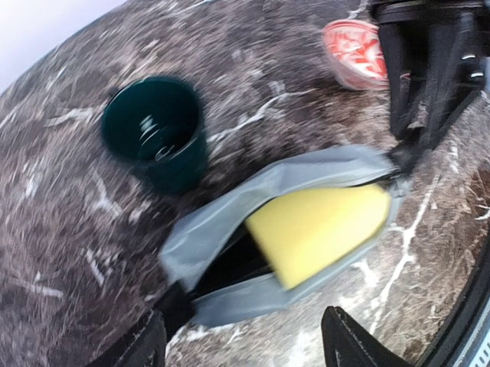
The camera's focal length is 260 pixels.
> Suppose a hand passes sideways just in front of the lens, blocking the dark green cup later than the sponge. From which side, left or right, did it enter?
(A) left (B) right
B
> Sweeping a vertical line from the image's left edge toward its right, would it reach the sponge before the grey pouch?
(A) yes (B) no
B
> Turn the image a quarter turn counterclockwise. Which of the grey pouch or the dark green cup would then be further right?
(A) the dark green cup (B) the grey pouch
B
